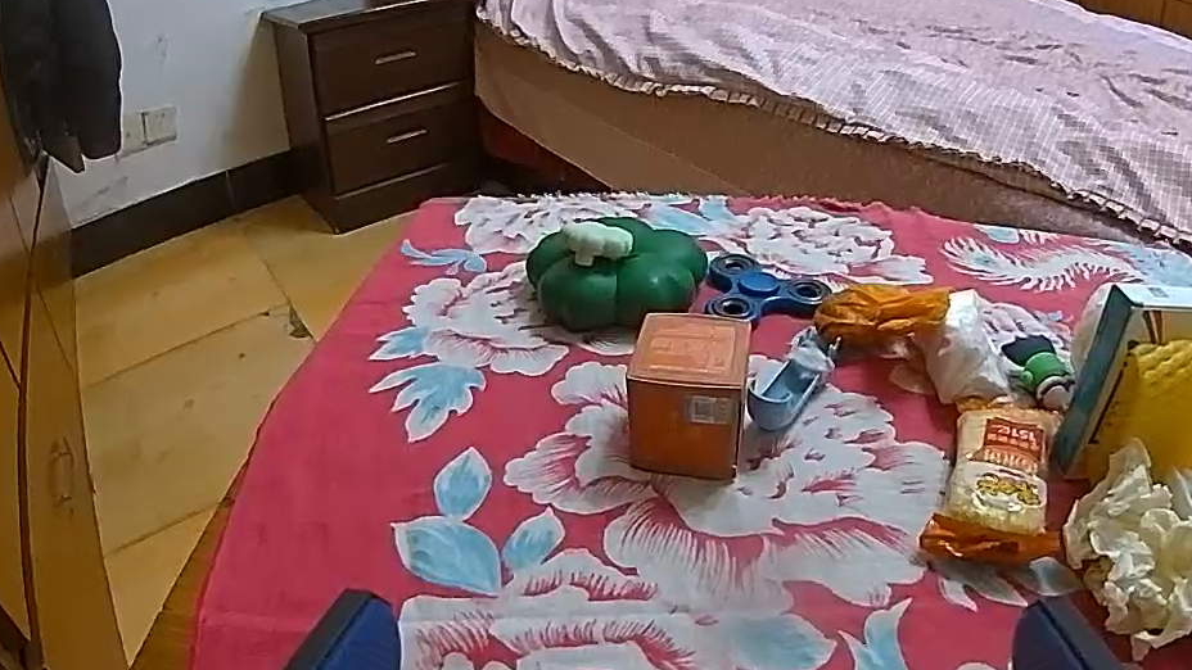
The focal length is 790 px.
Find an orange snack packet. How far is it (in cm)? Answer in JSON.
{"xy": [993, 512], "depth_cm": 27.4}
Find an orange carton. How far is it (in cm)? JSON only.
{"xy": [687, 379], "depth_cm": 29.2}
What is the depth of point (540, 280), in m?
0.396
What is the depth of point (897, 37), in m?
1.411
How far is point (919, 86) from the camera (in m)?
1.067
